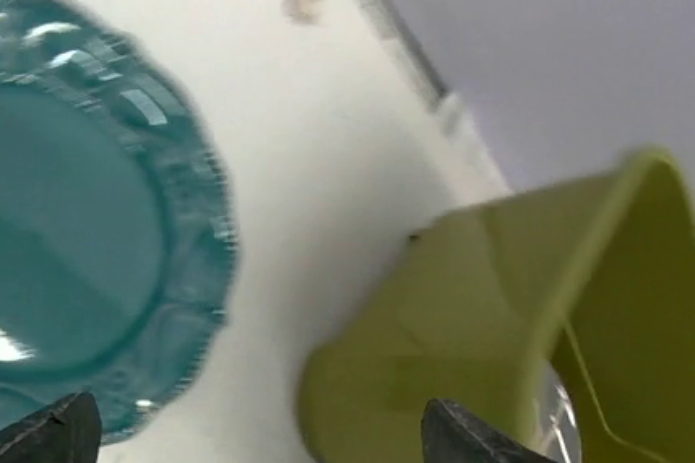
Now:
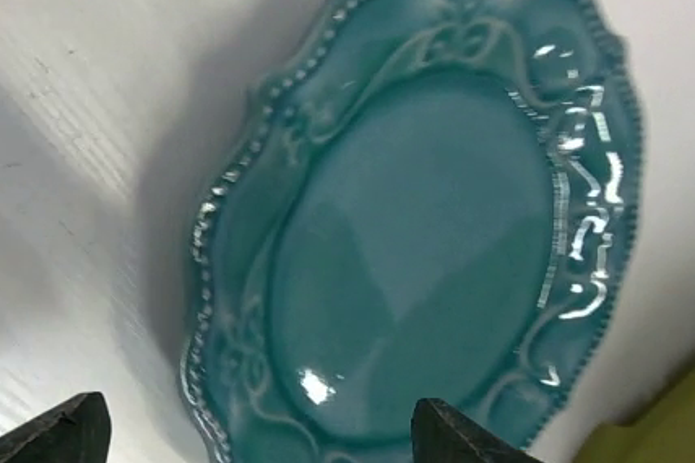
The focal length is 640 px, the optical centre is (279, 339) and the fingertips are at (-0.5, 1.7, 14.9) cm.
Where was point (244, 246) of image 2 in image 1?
out of view
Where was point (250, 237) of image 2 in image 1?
out of view
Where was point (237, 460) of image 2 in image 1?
out of view
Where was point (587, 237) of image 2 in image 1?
[183, 186]
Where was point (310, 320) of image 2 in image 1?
out of view
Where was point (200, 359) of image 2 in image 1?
out of view
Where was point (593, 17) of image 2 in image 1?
[85, 24]
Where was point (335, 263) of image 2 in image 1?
out of view
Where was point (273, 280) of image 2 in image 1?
out of view
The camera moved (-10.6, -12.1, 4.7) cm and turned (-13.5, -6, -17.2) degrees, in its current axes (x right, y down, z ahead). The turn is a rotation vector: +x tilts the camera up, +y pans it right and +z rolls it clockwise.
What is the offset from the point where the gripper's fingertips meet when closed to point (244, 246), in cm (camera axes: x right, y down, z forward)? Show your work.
Match in image 1: out of view, so can't triangulate
Estimated depth ≈ 17.8 cm
Right of the camera = (x - centre x) × depth / focal length = (244 - 279) × 17.8 / 640 = -1.0 cm
Down from the camera = (y - centre y) × depth / focal length = (246 - 339) × 17.8 / 640 = -2.6 cm
From the fingertips = (right, down, depth) - fingertips = (-1.0, -2.6, 17.8) - (-0.5, 1.7, 14.9) = (-0.5, -4.3, 2.9) cm
Between the fingers? no
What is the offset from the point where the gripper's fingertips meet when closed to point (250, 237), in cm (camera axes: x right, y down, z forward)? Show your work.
Match in image 1: out of view, so can't triangulate
Estimated depth ≈ 17.9 cm
Right of the camera = (x - centre x) × depth / focal length = (250 - 279) × 17.9 / 640 = -0.8 cm
Down from the camera = (y - centre y) × depth / focal length = (237 - 339) × 17.9 / 640 = -2.9 cm
From the fingertips = (right, down, depth) - fingertips = (-0.8, -2.9, 17.9) - (-0.5, 1.7, 14.9) = (-0.3, -4.6, 3.0) cm
Between the fingers? no
